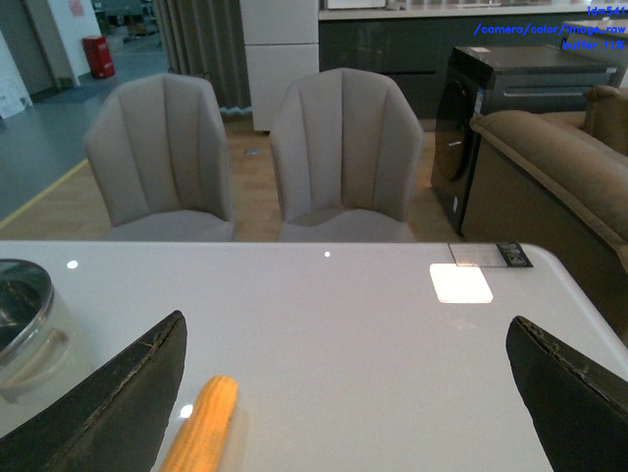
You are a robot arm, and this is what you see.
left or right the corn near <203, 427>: Left
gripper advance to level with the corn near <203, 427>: 17cm
